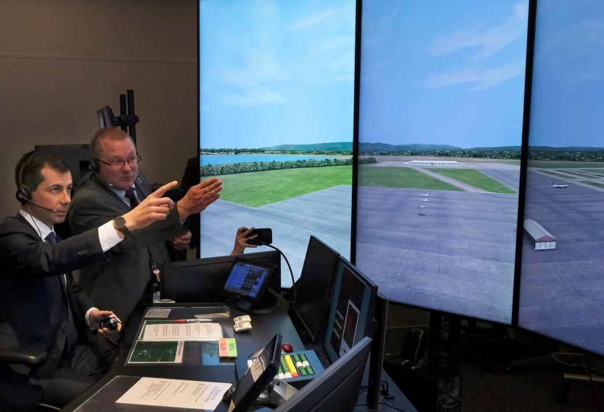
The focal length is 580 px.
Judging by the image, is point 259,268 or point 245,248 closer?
point 259,268

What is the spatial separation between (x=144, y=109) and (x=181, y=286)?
2.88 meters

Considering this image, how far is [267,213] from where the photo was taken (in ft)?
11.9

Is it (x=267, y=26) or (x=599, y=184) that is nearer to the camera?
(x=599, y=184)

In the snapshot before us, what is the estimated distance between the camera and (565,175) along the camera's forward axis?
2255 millimetres

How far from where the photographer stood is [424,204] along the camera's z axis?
2.88 metres

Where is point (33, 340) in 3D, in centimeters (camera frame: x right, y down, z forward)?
(-102, 51, 228)

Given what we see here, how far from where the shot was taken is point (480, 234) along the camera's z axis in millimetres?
2643

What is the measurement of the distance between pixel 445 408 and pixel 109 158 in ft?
6.57

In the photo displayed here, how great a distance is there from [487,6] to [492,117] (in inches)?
19.5

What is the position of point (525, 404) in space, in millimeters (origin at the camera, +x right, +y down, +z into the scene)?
(1347, 1196, 3473)

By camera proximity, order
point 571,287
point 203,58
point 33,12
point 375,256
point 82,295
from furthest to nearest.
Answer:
point 33,12 → point 203,58 → point 375,256 → point 82,295 → point 571,287

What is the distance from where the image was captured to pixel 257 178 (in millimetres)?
3632

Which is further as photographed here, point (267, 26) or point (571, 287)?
point (267, 26)

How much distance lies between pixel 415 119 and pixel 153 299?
155 centimetres

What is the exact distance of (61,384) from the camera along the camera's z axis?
223cm

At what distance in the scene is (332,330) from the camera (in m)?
2.05

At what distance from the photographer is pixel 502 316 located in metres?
2.57

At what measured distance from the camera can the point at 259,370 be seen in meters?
1.45

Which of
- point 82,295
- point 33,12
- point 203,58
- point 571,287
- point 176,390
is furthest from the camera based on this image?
point 33,12

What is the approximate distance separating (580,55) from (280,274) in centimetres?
182

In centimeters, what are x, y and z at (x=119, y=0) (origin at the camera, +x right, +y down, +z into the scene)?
(-159, -179, 510)

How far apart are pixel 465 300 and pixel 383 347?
45.2 inches
